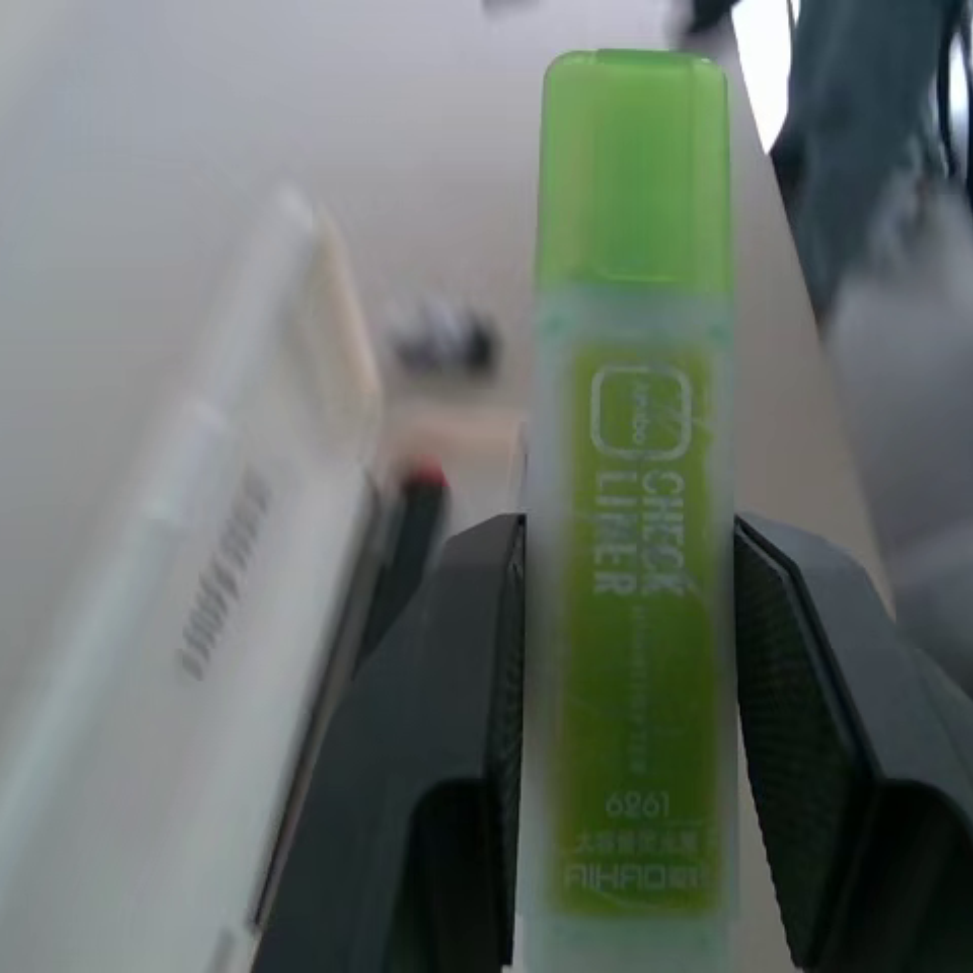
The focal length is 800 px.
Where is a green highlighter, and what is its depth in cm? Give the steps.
Location: (627, 791)
Edges: (530, 511), (730, 511)
Size in pixels = 730 − 530 = 200 px
Real size ≈ 2.2 cm
Depth = focal length × real size / size in pixels = 800 × 2.2 / 200 = 8.8 cm
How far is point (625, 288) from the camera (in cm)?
8.8
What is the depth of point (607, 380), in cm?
8.6
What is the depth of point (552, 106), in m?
0.096
